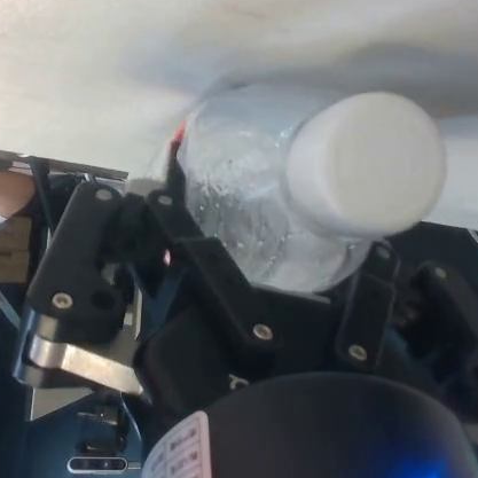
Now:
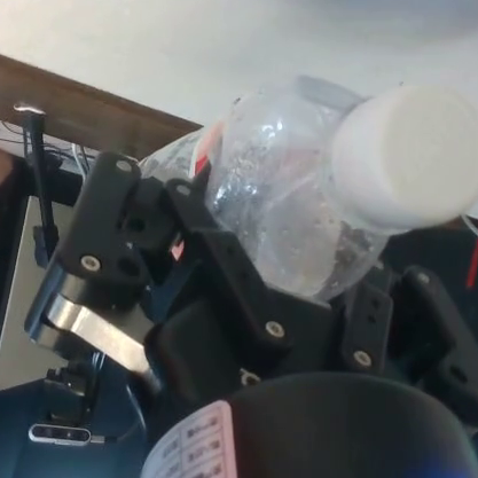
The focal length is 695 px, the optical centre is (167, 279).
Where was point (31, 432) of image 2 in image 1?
[69, 465]
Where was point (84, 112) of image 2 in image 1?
hidden
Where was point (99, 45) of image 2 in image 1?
[62, 143]
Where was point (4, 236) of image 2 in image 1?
[40, 244]
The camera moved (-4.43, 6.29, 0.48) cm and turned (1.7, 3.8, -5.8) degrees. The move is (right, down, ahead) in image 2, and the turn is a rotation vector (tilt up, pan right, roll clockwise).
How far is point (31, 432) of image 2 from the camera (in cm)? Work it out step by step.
Match in image 1: (69, 465)
Lens distortion: small
Corrected for the turn = (69, 465) rotated by (-1.7, -3.8, 5.8) degrees = (1, 476)
Disparity in y = 476 − 432 = 44 px
Pixels from centre = 476 − 279 = 197 px
Depth = (focal length × move down − pixels from centre × move ahead) ÷ disparity = (695 × 6.29 − 197 × 0.48) ÷ 44 = (4371.55 − 94.56) ÷ 44 = 4276.99 ÷ 44 = 97.2 cm
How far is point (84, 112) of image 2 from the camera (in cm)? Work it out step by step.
Match in image 1: hidden, so can't triangulate
Estimated depth ≈ 84.5 cm
